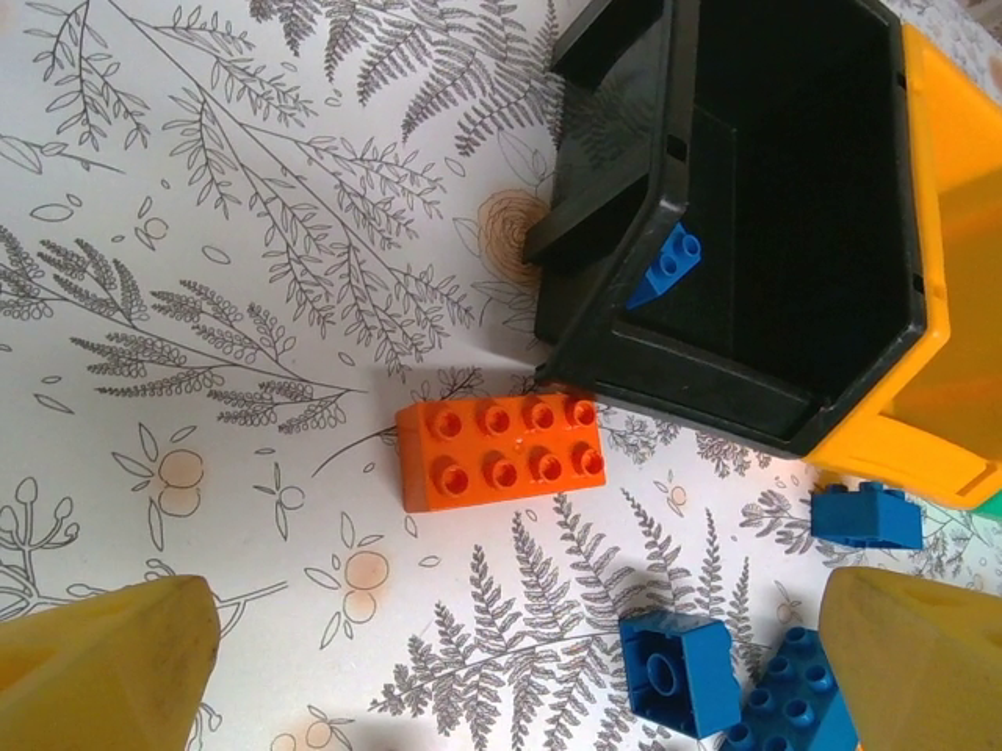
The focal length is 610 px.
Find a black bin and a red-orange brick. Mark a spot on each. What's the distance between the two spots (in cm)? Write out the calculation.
Black bin: pixel (752, 205), depth ≈ 28.4 cm
Red-orange brick: pixel (501, 451), depth ≈ 18.5 cm
Offset in the image plane ≈ 15.5 cm
Depth offset = 28.4 − 18.5 = 9.9 cm
Total distance = √(offset in the image plane² + depth offset²) = √(15.5² + 9.9²) = 18.4 cm
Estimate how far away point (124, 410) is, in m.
0.16
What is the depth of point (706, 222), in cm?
28.1
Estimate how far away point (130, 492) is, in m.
0.15
